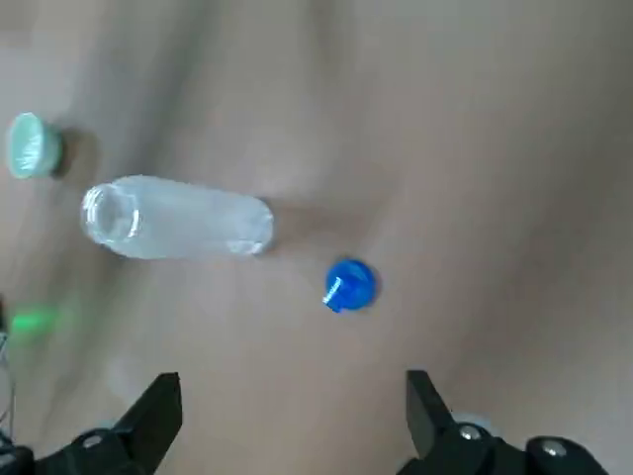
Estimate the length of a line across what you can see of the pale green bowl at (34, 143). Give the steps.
Physical size ≈ 12.7 cm
Edge pixels: (34, 114), (34, 176)
Apparent size = 176 - 114 = 62 px
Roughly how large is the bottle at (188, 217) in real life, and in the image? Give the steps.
Physical size ≈ 23.8 cm
Edge pixels: (81, 217), (272, 217)
Apparent size = 272 - 81 = 191 px
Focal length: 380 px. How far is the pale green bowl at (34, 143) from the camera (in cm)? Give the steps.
Depth = focal length · physical size / apparent size = 380 · 12.7 / 62 = 77.8 cm
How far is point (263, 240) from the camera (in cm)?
54.2
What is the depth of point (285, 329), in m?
0.546
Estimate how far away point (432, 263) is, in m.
0.455
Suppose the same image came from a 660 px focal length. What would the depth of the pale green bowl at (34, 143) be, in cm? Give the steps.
Depth = focal length · physical size / apparent size = 660 · 12.7 / 62 = 135.2 cm
